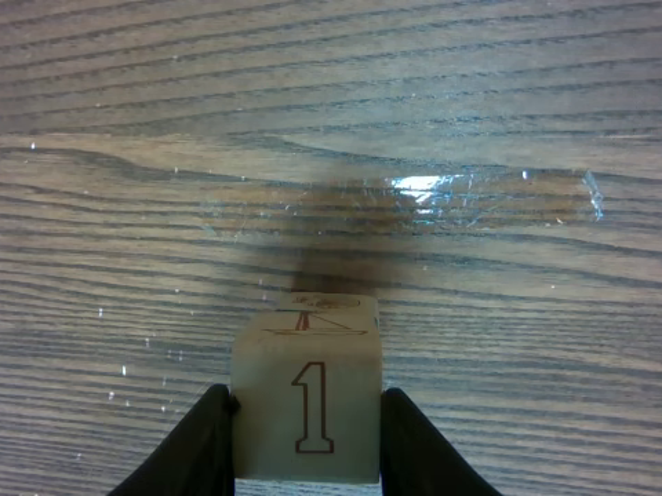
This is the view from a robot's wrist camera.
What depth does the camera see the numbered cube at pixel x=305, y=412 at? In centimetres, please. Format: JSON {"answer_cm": 8.7}
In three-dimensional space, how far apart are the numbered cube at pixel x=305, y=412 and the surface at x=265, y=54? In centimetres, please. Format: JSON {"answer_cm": 11.6}
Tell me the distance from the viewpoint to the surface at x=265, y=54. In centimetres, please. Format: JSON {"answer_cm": 14.9}
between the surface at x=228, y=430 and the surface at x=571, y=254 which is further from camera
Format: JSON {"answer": "surface at x=571, y=254"}
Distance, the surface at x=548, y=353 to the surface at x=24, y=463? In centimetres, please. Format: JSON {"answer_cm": 19.3}
